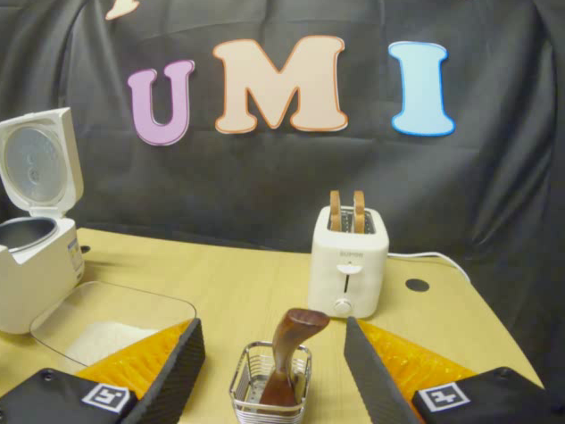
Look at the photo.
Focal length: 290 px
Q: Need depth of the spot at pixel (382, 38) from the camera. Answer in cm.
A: 50.5 cm.
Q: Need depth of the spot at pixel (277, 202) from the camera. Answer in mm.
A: 695 mm.
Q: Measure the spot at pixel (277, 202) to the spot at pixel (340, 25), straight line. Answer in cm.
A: 50.7 cm.
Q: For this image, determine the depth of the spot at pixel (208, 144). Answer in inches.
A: 26.4 in.
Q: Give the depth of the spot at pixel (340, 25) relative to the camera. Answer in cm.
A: 51.1 cm.
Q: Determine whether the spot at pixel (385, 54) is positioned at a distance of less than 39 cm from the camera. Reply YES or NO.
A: NO.
